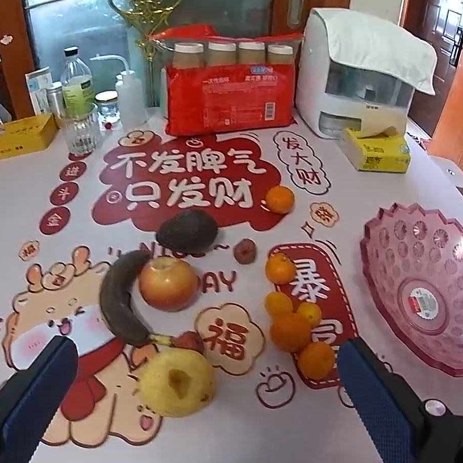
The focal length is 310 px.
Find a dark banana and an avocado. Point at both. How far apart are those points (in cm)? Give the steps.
Dark banana: pixel (120, 299), depth ≈ 35.0 cm
Avocado: pixel (187, 230), depth ≈ 39.5 cm
Offset across the image ≈ 11.1 cm
Depth offset = 39.5 - 35.0 = 4.5 cm
Total distance = sqrt(offset across the image^2 + depth offset^2) = sqrt(11.1^2 + 4.5^2) = 12.0 cm
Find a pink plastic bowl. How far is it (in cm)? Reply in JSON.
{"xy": [436, 292], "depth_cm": 37.6}
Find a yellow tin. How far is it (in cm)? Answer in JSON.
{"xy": [18, 138], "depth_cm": 58.2}
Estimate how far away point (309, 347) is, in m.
0.307
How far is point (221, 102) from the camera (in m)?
0.576
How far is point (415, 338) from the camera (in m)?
0.314
